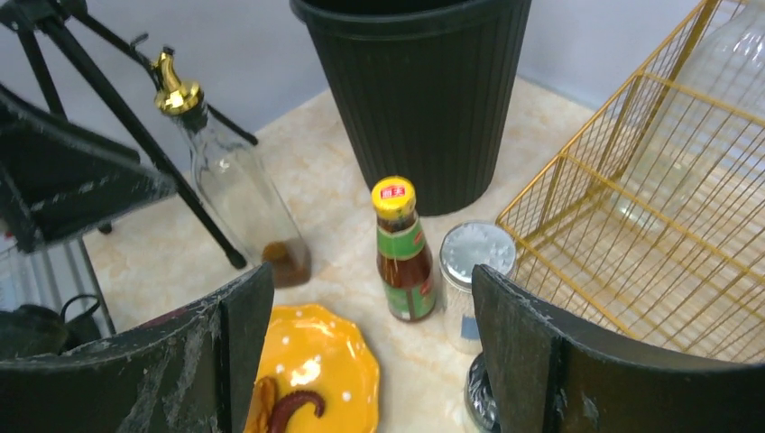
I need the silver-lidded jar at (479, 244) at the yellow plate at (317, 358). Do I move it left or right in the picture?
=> left
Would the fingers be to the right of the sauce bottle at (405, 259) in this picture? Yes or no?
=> no
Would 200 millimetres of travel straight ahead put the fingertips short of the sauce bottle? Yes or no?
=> no
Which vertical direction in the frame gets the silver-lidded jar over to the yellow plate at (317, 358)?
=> down
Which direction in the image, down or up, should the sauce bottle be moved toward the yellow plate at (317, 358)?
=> down
